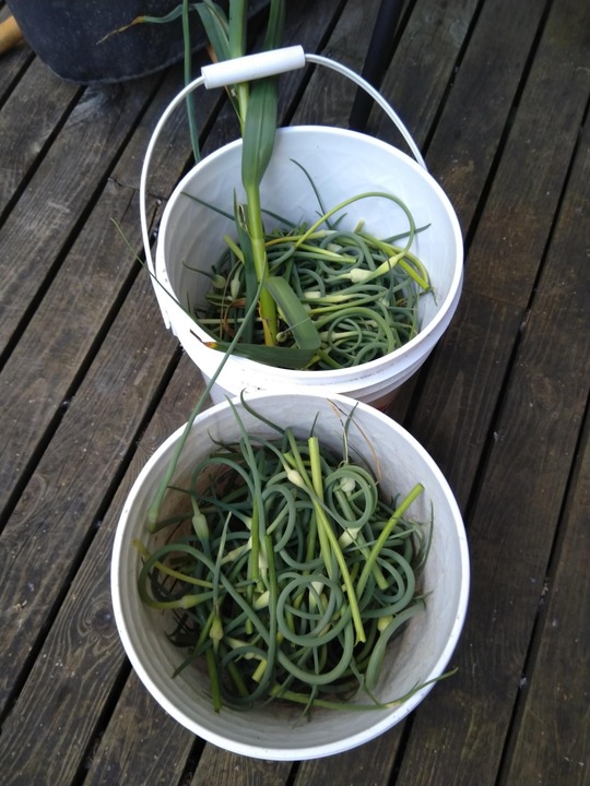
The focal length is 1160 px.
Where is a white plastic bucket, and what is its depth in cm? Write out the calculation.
Pixel: (400, 655)
Edges: (193, 730), (410, 436)
Span in pixels = sqrt((410 - 193)^2 + (730 - 436)^2) = 365 px
Real span: about 31.1 cm
Distance = focal length * real span / span in pixels = 1160 * 31.1 / 365 = 98.8 cm
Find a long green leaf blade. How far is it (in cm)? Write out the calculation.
Pixel: (259, 132)
Edges: (250, 188), (268, 78)
Span in pixels = sqrt((268 - 250)^2 + (188 - 78)^2) = 111 px
Real span: about 10.6 cm
Distance = focal length * real span / span in pixels = 1160 * 10.6 / 111 = 110.8 cm
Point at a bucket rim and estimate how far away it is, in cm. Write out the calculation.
Pixel: (261, 748)
Edges: (114, 614), (468, 571)
Span in pixels = sqrt((468 - 114)^2 + (614 - 571)^2) = 357 px
Real span: about 28.5 cm
Distance = focal length * real span / span in pixels = 1160 * 28.5 / 357 = 92.6 cm
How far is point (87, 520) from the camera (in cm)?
123.8
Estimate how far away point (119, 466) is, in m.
1.26
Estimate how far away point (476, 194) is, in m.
1.44
